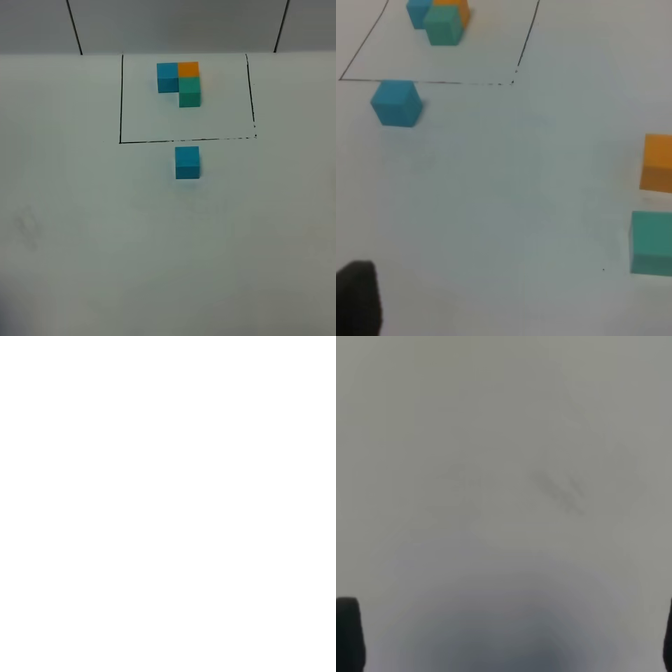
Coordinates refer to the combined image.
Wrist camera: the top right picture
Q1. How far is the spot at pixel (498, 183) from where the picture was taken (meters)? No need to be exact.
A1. Estimated at 0.44 m.

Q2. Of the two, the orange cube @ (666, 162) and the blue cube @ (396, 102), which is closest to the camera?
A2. The orange cube, it seems.

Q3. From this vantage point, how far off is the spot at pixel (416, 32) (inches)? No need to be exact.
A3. About 25 in from the camera.

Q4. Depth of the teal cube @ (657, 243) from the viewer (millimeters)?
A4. Looks like 343 mm.

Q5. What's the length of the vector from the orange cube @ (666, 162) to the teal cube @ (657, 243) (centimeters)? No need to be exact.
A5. Around 8 cm, point to point.

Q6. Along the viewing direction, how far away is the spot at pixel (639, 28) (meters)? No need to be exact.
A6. 0.57 m, roughly.

